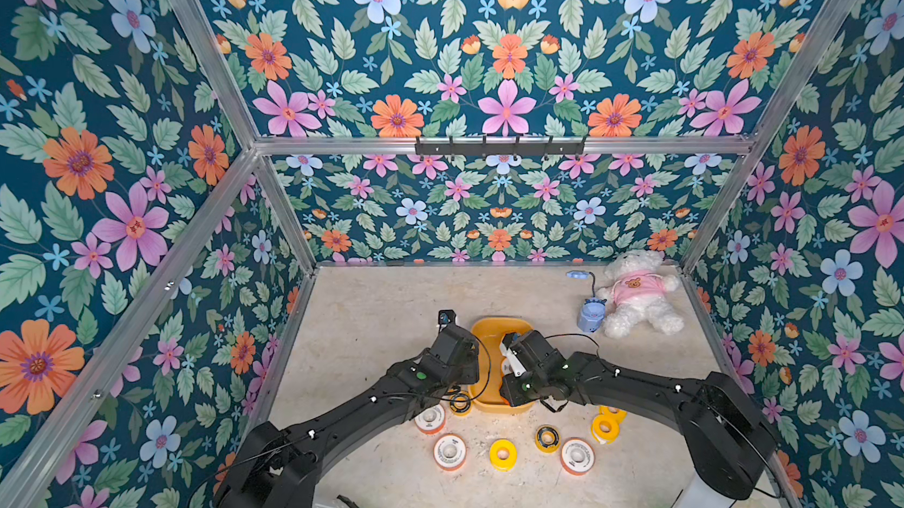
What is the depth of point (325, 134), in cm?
93.7
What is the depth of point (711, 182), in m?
1.047
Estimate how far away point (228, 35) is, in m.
0.781
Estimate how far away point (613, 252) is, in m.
1.239
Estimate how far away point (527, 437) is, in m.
0.888
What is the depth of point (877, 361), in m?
0.686
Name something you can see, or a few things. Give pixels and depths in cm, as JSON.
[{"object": "black hook rail", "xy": [449, 149], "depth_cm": 93.7}, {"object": "white plush bear pink shirt", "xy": [637, 289], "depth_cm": 105.1}]
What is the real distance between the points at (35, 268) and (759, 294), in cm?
133.6
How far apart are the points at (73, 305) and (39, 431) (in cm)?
16.9
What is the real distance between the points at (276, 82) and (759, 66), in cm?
101.9
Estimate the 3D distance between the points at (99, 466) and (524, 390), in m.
0.690
